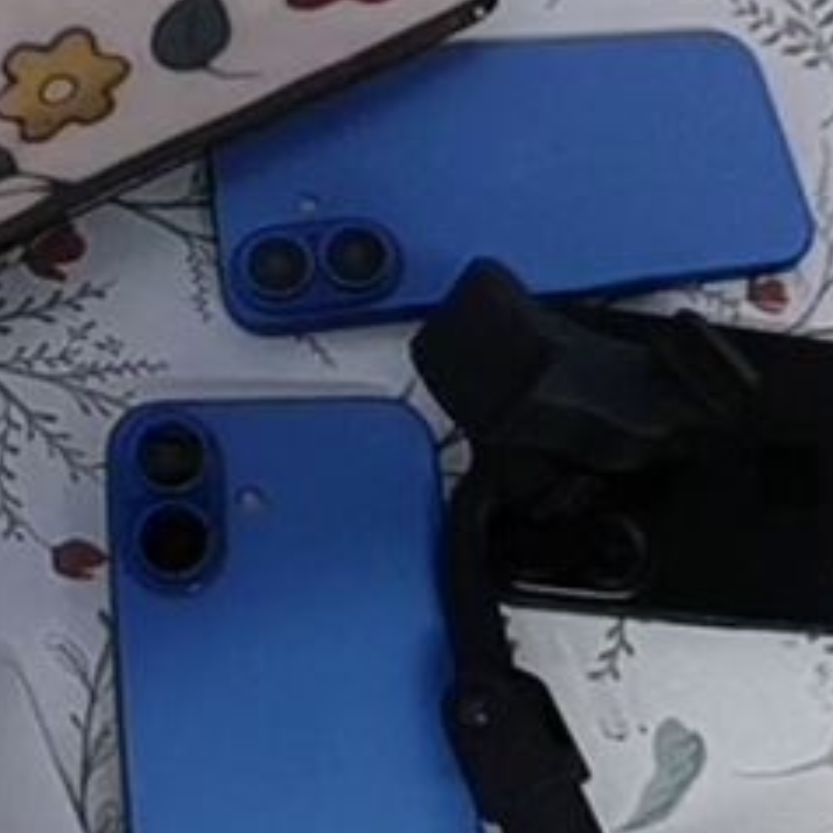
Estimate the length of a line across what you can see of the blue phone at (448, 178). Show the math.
Real span ≈ 14.5 cm
Opposite edges: (215, 207), (782, 138)
Span in pixels = √((782 - 215)² + (207 - 138)²) = 571 px
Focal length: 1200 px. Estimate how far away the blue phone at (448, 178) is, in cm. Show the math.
Depth = focal length × real span / span in pixels = 1200 × 14.5 / 571 = 30.5 cm
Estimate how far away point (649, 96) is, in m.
0.30
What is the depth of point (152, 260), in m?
0.27
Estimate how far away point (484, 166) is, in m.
0.29
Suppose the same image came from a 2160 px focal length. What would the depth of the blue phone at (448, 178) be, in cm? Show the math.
Depth = focal length × real span / span in pixels = 2160 × 14.5 / 571 = 54.9 cm
